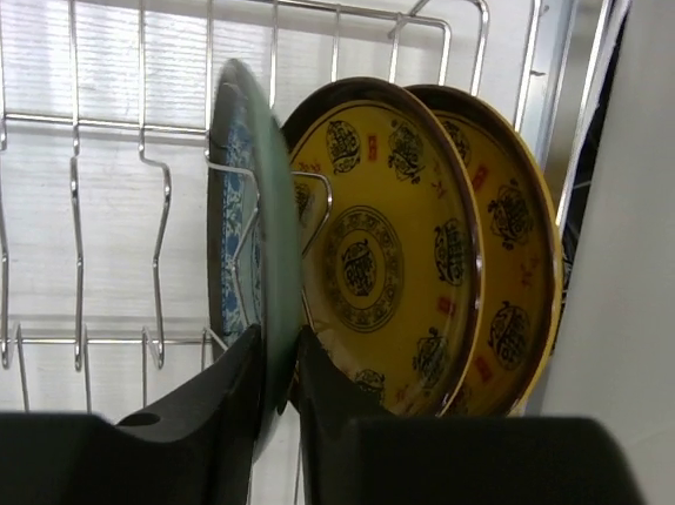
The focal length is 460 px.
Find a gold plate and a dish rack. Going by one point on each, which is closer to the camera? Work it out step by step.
Gold plate: at (522, 240), depth ~ 15.7 cm
Dish rack: at (125, 328), depth ~ 26.6 cm
Comparison: 15.7 < 26.6
Closer to the camera: gold plate
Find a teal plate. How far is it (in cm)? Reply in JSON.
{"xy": [271, 289], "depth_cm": 12.6}
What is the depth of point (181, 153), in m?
0.245
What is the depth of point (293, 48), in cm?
24.0
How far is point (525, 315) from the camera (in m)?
0.158
